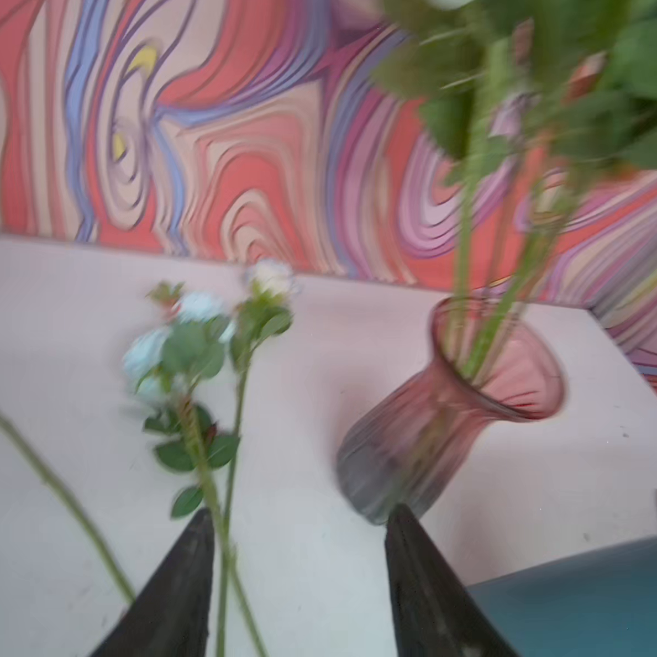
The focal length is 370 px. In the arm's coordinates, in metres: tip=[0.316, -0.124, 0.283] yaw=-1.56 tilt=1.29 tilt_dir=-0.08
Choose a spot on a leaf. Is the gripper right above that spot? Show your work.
Leaf: pixel (186, 501)
Where the gripper would land: below the picture
Offset right in the picture ≈ -0.030 m
Offset up in the picture ≈ 0.106 m
Picture right, in the arm's axes = (cos(yaw), sin(yaw)) = (cos(-1.56), sin(-1.56)) = (0.011, -1.000)
Picture up, in the arm's axes = (-sin(yaw), cos(yaw)) = (1.000, 0.011)
Move = offset right × picture right + offset up × picture up = -0.030 × (0.011, -1.000) + 0.106 × (1.000, 0.011) = (0.106, 0.031) m
Target = tip + move = (0.316, -0.124) + (0.106, 0.031) = (0.422, -0.093) m
Distance to move = √(0.106² + 0.031²) = 0.110 m
Lined up (within 0.02 m)? 0.110 ≥ 0.02, so no
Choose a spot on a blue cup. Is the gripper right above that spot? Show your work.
Blue cup: pixel (610, 603)
Where the gripper would land: below the picture
Offset right in the picture ≈ 0.202 m
Offset up in the picture ≈ 0.011 m
Picture right, in the arm's axes = (cos(yaw), sin(yaw)) = (cos(-1.56), sin(-1.56)) = (0.011, -1.000)
Picture up, in the arm's axes = (-sin(yaw), cos(yaw)) = (1.000, 0.011)
Move = offset right × picture right + offset up × picture up = 0.202 × (0.011, -1.000) + 0.011 × (1.000, 0.011) = (0.013, -0.202) m
Target = tip + move = (0.316, -0.124) + (0.013, -0.202) = (0.329, -0.326) m
Distance to move = √(0.013² + (-0.202)²) = 0.202 m
Lined up (within 0.02 m)? 0.202 ≥ 0.02, so no
